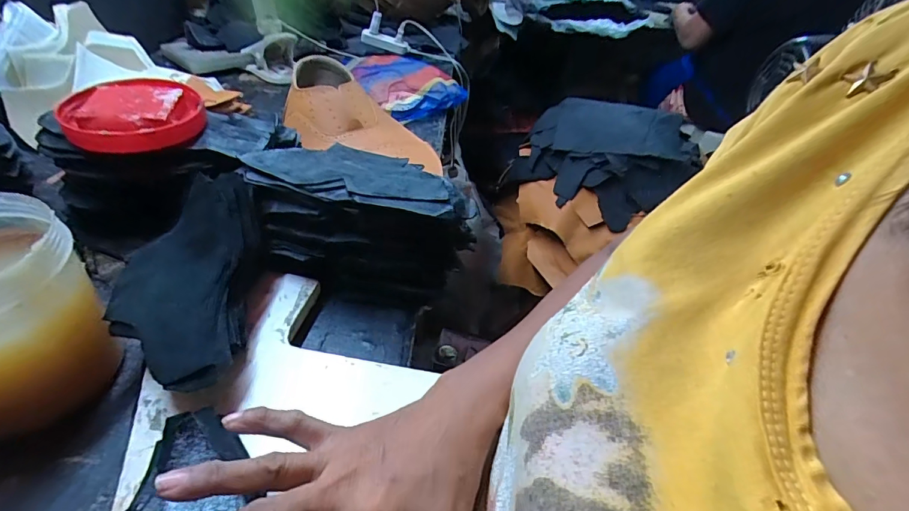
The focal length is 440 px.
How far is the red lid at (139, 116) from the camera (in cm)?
43.0
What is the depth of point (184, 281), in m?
0.324
